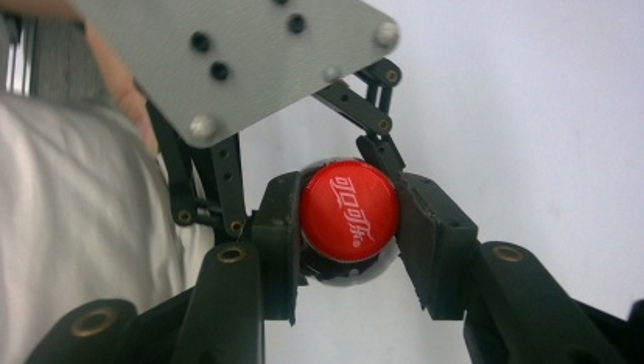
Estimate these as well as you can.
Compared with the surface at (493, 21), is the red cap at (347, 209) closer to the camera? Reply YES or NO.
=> YES
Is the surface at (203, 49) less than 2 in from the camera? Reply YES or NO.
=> NO
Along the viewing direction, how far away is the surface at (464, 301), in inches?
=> 3.1 in
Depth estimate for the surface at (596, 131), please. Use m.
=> 0.310 m
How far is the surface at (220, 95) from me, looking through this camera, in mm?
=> 105 mm
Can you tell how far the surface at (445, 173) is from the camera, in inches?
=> 12.3 in
